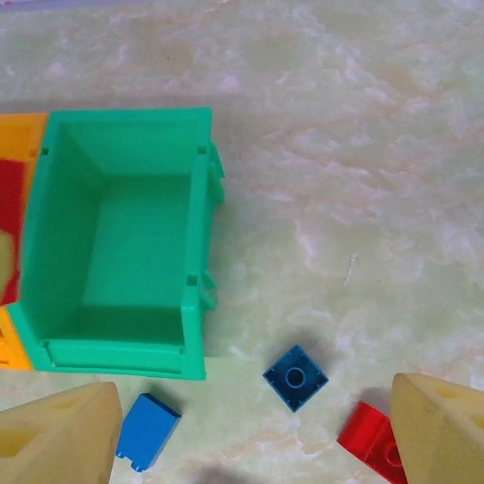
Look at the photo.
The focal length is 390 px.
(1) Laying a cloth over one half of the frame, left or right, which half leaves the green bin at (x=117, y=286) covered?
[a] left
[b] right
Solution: [a] left
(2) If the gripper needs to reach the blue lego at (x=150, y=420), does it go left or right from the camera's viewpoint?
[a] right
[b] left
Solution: [b] left
